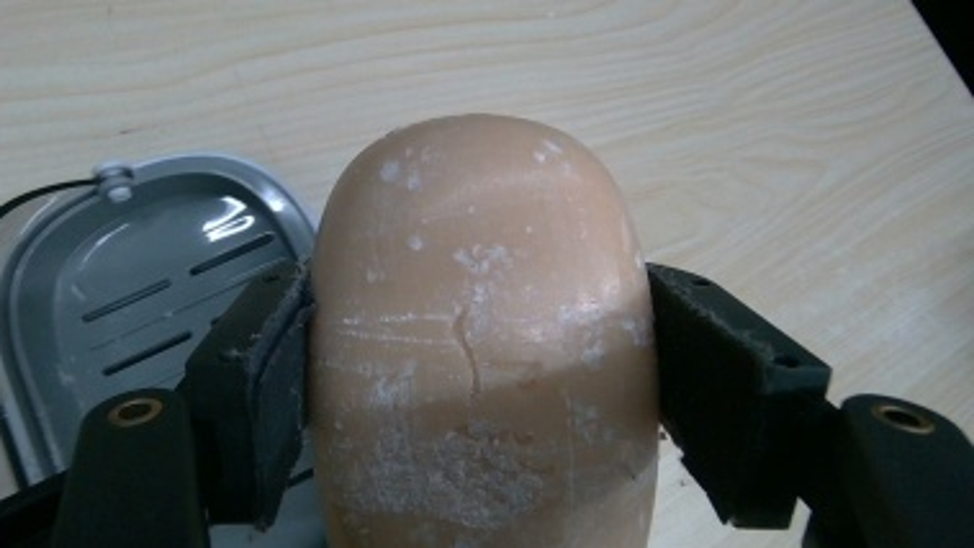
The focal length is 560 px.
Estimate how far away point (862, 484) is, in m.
0.057
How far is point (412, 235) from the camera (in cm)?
8.3
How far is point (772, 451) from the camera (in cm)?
6.9
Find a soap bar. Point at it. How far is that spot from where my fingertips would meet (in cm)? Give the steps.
Where the fingertips would meet: at (479, 299), depth ~ 11.2 cm
Soap bar: at (484, 415), depth ~ 7.8 cm
Forward = object depth - fingertip depth = 7.8 - 11.2 = -3.4 cm
Right of the fingertips ~ -0.3 cm
Down from the fingertips ~ 1.4 cm
Straight-line distance = sqrt(forward**2 + right**2 + down**2) = sqrt((-3.4)**2 + (-0.3)**2 + 1.4**2) = 3.7 cm
